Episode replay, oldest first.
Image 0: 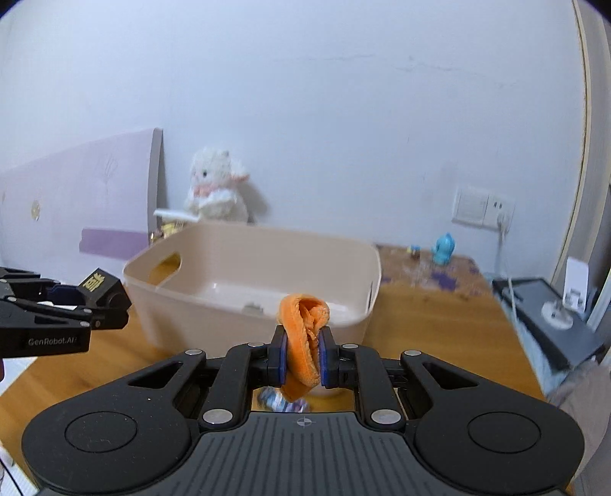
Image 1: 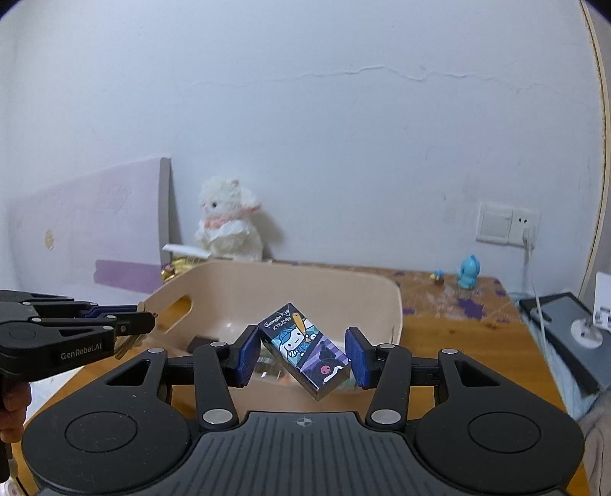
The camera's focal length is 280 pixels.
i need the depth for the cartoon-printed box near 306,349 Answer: Approximately 127 mm
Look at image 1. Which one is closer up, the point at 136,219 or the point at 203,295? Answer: The point at 203,295
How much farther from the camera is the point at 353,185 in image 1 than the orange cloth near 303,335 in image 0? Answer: 486 mm
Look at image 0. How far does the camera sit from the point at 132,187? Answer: Approximately 680 mm
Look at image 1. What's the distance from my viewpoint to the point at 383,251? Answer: Approximately 652 mm
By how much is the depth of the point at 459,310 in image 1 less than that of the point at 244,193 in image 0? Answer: 239 mm
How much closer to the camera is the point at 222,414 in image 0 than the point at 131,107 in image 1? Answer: 590 mm
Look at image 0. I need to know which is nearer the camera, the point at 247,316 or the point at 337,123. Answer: The point at 247,316
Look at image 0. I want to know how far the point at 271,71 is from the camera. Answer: Approximately 558 mm
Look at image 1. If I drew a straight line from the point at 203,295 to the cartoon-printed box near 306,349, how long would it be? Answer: Approximately 342 mm
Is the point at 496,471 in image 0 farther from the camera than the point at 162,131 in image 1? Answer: No
